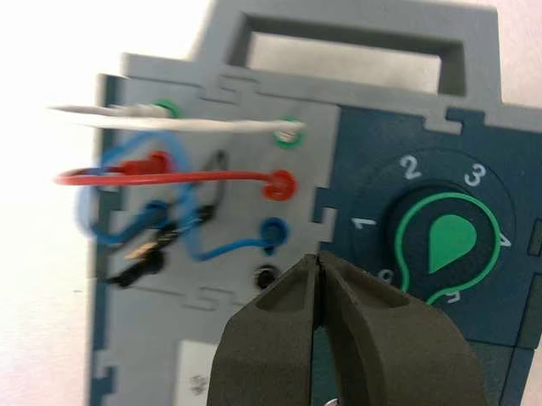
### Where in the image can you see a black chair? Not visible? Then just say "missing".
missing

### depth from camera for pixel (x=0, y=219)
~0.285 m

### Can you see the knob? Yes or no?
yes

